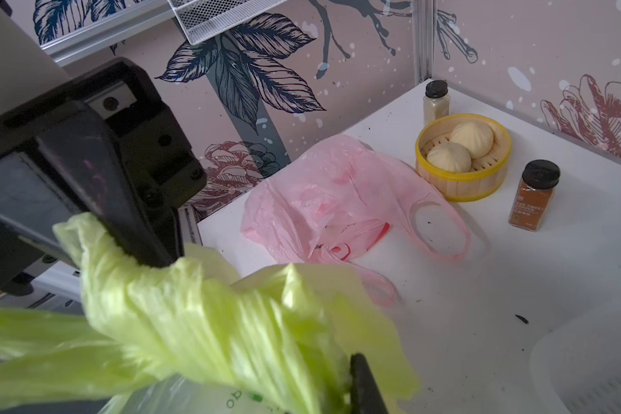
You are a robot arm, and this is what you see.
In the photo, the brown spice jar seen at (535, 199) is found to the right of the gripper.
The approach depth from the fingertips to the brown spice jar seen at (535, 199) is about 12.3 inches.
